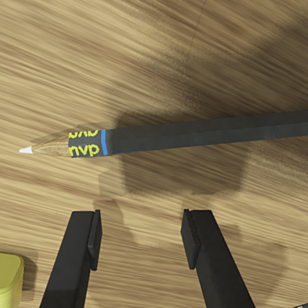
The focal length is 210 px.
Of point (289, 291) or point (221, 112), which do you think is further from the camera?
point (289, 291)

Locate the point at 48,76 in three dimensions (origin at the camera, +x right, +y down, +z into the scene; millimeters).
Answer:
(-37, -27, 71)

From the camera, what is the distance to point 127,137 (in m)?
0.076

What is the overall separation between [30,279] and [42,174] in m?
0.088

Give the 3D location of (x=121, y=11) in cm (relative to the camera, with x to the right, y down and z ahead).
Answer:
(-1.0, -4.4, 6.4)

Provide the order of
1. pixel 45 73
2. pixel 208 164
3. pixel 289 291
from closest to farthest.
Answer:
1. pixel 45 73
2. pixel 208 164
3. pixel 289 291

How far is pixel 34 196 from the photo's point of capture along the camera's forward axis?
97 millimetres

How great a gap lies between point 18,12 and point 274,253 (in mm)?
174

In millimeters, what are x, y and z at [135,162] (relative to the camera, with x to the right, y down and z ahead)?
(-8, 4, 93)

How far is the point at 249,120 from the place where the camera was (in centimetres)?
8.0

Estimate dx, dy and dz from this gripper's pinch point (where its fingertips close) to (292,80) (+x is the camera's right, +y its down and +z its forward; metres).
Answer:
(0.056, -0.055, -0.004)

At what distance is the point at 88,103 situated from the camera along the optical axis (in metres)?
0.078

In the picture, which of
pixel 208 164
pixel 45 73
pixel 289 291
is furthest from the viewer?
pixel 289 291

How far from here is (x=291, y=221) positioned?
0.124 meters

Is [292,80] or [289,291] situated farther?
[289,291]

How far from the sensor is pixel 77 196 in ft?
0.326

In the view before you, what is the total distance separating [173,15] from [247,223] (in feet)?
0.355

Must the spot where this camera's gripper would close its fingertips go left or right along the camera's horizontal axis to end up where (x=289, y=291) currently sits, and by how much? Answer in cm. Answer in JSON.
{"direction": "right", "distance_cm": 10.4}

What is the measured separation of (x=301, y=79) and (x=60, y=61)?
0.087 metres

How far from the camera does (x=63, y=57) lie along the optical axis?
0.069 m

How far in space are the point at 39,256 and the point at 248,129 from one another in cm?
12.9

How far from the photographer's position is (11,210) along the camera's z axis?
0.100 metres

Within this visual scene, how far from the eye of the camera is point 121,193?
0.101 meters

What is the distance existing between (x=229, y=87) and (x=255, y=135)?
0.80 inches

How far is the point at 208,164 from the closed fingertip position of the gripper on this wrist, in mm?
39
